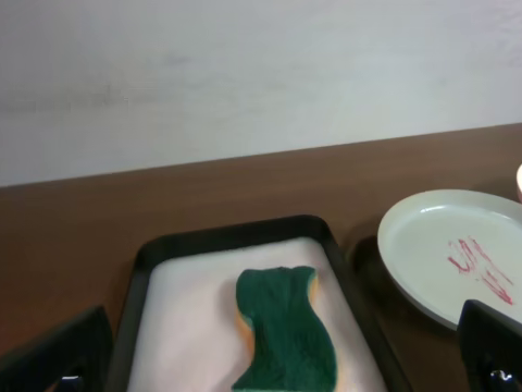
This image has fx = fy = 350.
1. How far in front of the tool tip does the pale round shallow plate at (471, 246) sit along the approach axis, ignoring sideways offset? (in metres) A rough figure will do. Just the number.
0.23
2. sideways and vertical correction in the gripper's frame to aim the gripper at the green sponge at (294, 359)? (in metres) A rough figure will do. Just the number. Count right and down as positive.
[0.01, 0.14]
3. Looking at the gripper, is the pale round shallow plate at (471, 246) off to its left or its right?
right
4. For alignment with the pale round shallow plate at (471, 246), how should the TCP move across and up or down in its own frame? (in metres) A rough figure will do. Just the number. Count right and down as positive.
[0.19, 0.13]
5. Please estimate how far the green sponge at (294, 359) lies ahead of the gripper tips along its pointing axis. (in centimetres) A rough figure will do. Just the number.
10
